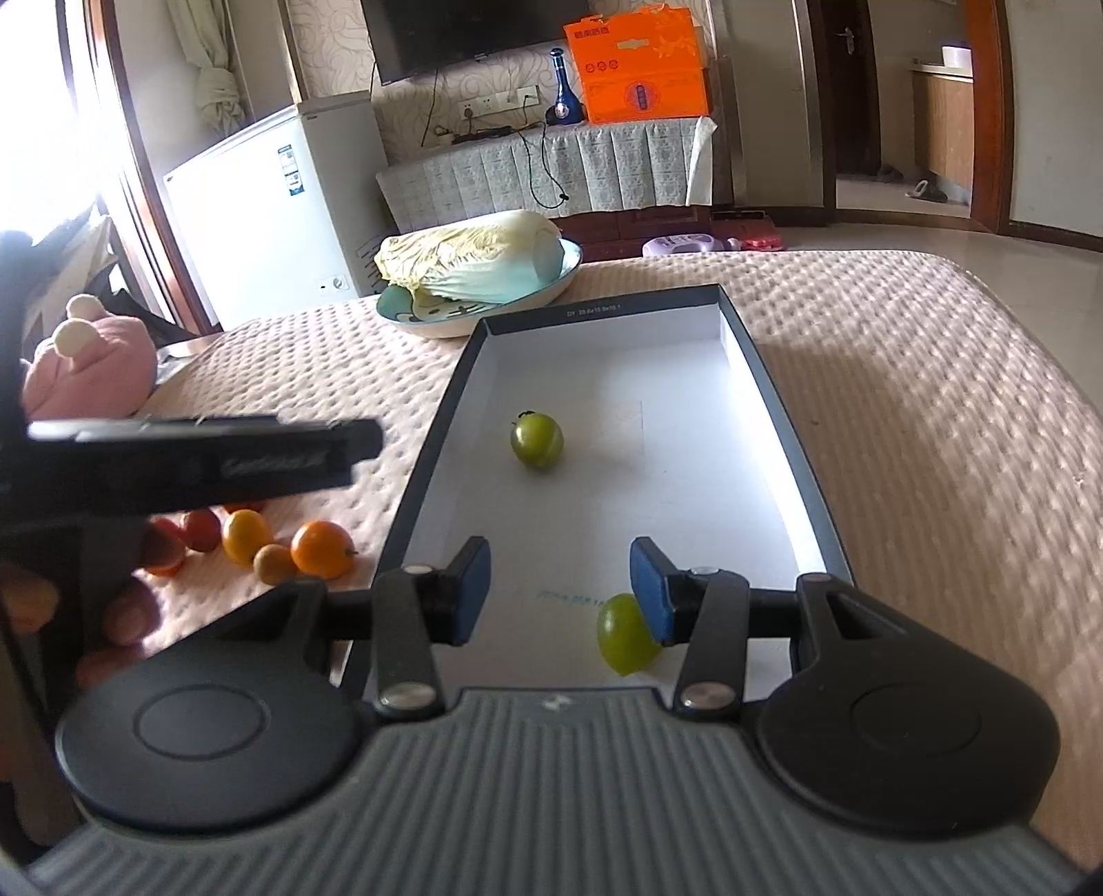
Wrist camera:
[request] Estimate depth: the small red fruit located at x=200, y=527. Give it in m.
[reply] 0.266
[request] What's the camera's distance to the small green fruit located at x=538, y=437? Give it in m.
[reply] 0.266
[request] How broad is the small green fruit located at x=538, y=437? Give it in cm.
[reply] 2.8
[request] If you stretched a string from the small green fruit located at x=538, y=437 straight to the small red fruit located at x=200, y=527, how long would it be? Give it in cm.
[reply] 22.9
